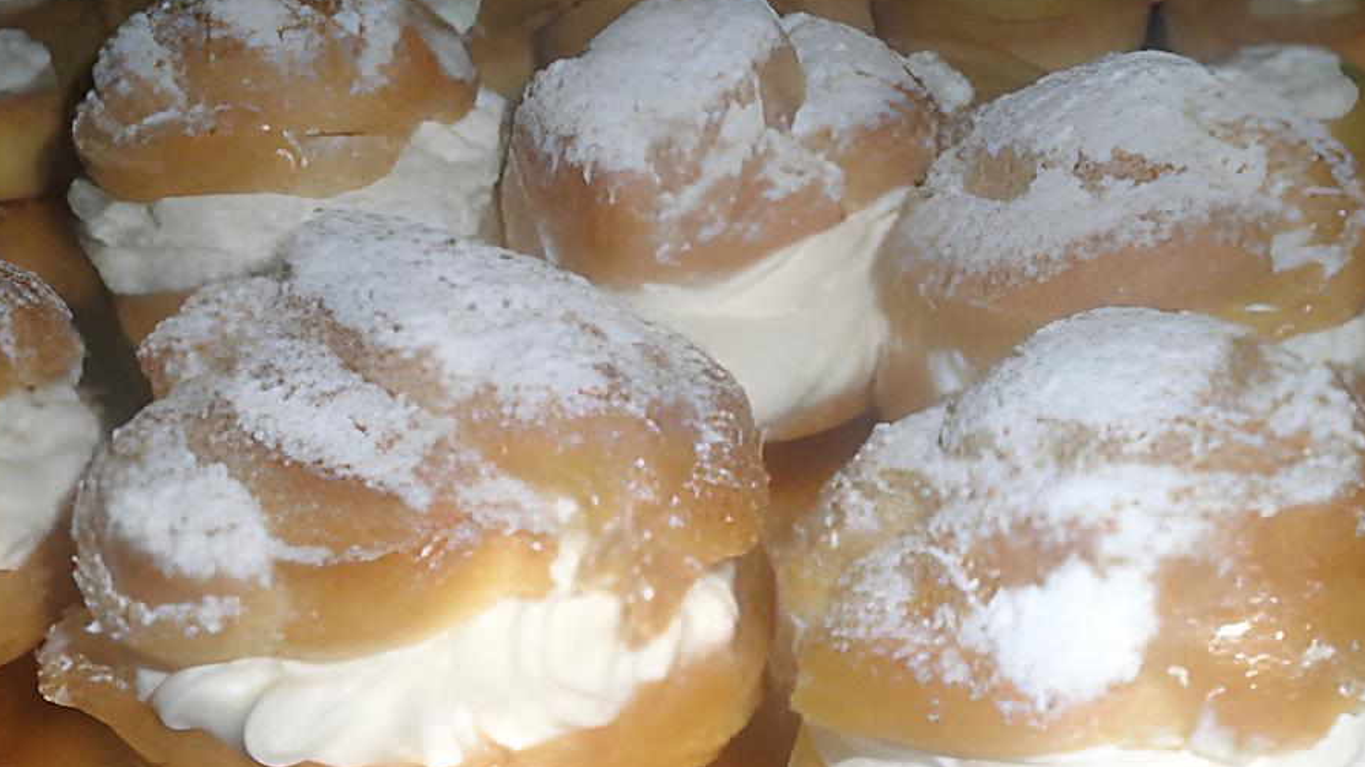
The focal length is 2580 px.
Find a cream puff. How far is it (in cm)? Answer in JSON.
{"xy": [417, 556], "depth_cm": 28.7}
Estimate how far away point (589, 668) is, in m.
0.30
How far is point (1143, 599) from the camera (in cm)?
26.6
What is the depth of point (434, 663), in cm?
29.6
